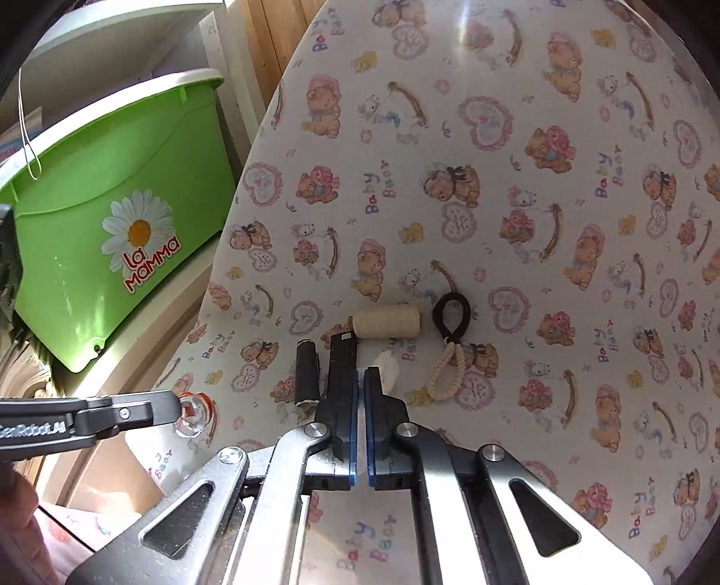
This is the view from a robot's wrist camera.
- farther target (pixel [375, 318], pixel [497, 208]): pixel [375, 318]
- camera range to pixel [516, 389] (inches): 5.9
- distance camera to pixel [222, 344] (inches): 9.4
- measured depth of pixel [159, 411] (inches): 4.3
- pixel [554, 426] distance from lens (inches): 4.9
